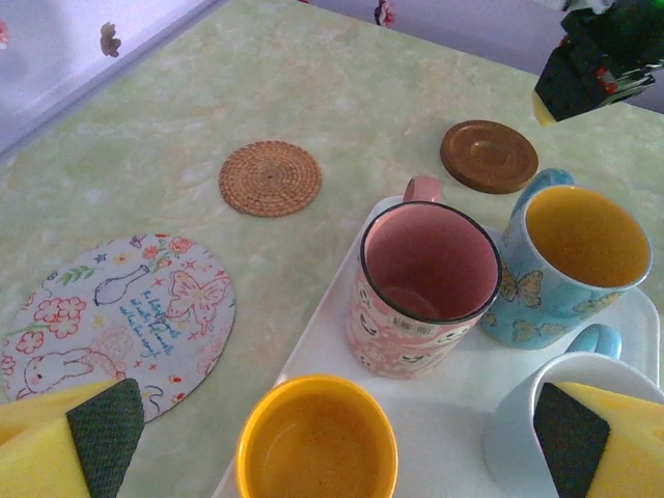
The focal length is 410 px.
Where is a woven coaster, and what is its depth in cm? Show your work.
Location: (268, 178)
Endpoints: (219, 178), (321, 178)
Size in the image = 321 - 219 = 102 px
True size ≈ 10.7 cm
Depth = focal length × true size / size in the image = 410 × 10.7 / 102 = 43.0 cm
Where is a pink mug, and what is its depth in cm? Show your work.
Location: (427, 277)
Endpoints: (351, 348), (473, 220)
Size in the image = √((473 - 351)² + (348 - 220)²) = 177 px
True size ≈ 13.0 cm
Depth = focal length × true size / size in the image = 410 × 13.0 / 177 = 30.1 cm
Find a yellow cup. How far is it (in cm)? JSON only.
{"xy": [316, 440], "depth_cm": 28.7}
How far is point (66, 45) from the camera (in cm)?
48.0
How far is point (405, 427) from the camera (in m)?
0.302
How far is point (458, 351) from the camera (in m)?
0.338
